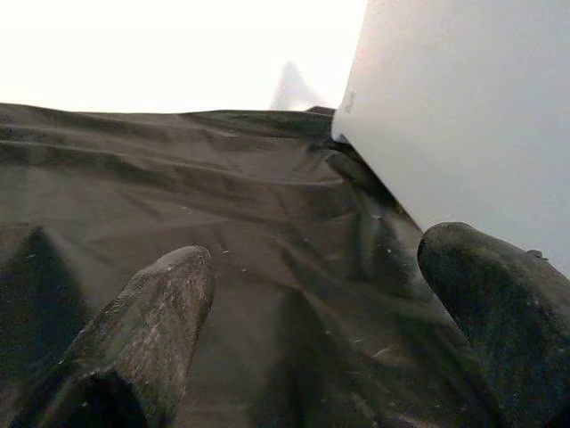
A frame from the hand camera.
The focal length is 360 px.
distance camera to point [183, 154]	36.0 centimeters.
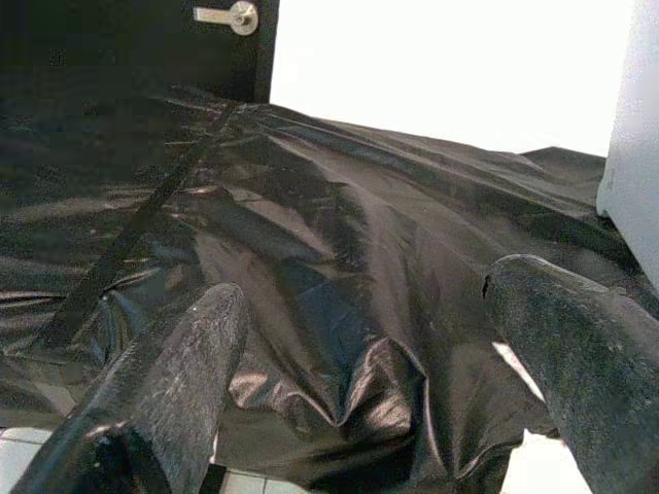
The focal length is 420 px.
distance camera to the silver handle at [232, 15]	78.4 centimeters.
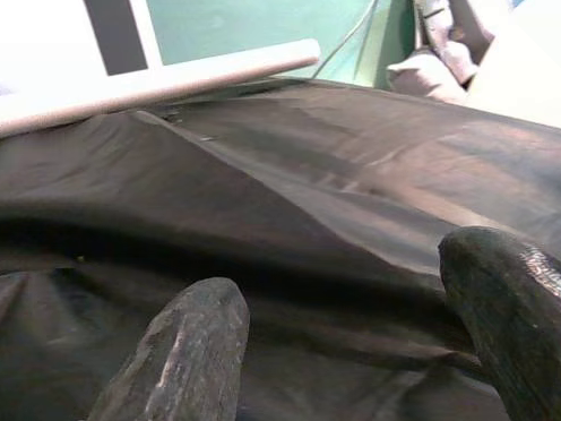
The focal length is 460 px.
distance camera to point [203, 332]	7.5 centimeters.
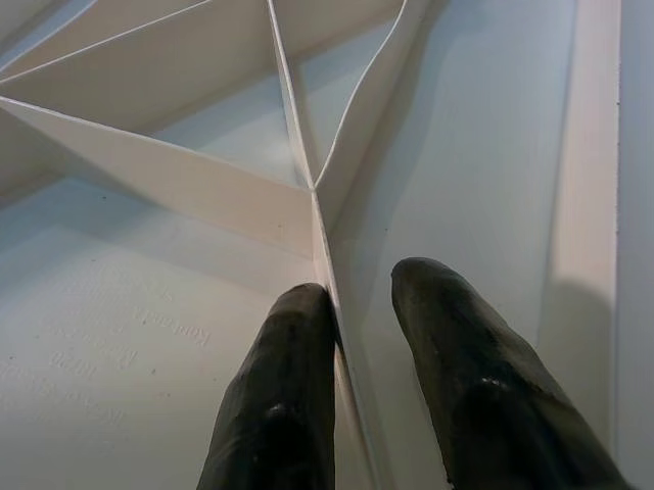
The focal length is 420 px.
distance camera to point [194, 386]	10.4 centimeters.
